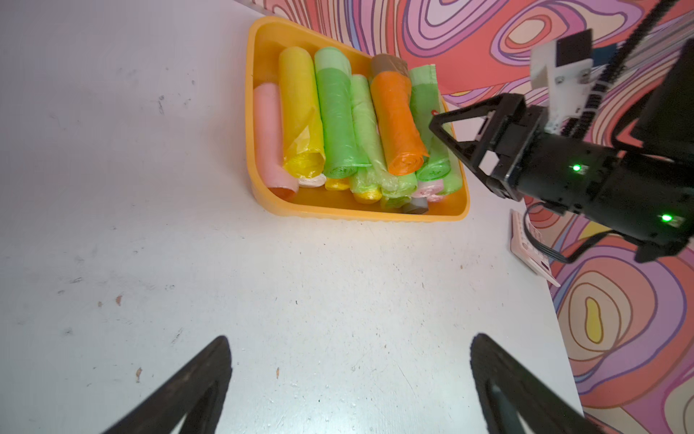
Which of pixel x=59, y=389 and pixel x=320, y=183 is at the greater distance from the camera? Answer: pixel x=320, y=183
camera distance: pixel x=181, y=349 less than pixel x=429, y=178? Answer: Yes.
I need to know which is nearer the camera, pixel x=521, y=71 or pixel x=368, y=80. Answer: pixel x=368, y=80
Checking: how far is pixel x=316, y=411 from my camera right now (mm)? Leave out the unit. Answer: 271
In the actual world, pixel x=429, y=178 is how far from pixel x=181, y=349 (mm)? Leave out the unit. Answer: 335
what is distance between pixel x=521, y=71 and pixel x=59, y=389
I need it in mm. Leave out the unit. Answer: 872
